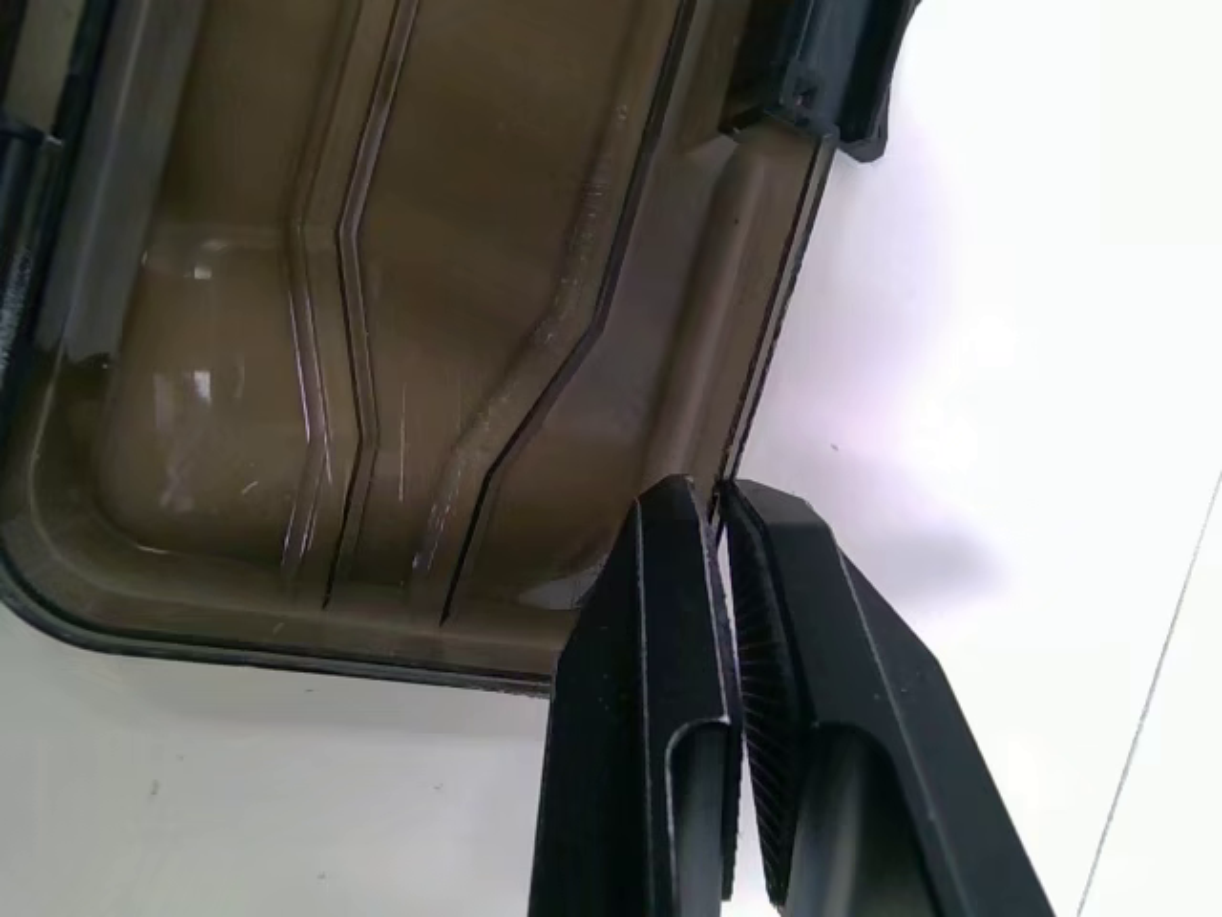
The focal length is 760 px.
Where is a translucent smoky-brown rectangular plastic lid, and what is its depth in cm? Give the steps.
Location: (417, 277)
Opposite edges: (47, 285), (763, 358)
Size in the image = √((763 - 47)² + (358 - 285)²) = 720 px
Physical size ≈ 9.1 cm
Depth = focal length × physical size / size in the image = 760 × 9.1 / 720 = 9.6 cm
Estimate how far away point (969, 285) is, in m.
0.143
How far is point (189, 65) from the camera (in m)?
0.085
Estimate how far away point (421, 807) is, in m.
0.104
